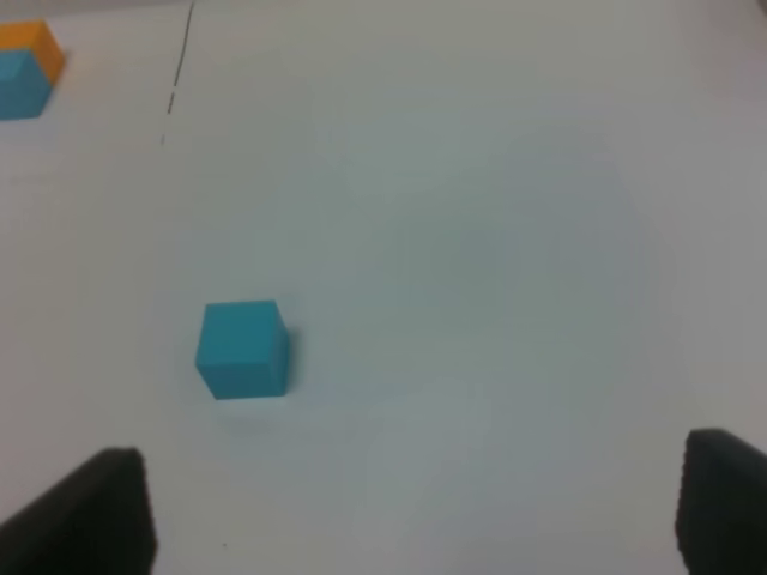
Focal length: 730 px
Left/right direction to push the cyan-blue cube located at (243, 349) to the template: left.
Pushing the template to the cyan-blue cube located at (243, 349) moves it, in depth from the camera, closer
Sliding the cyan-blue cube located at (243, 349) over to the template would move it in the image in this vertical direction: up.
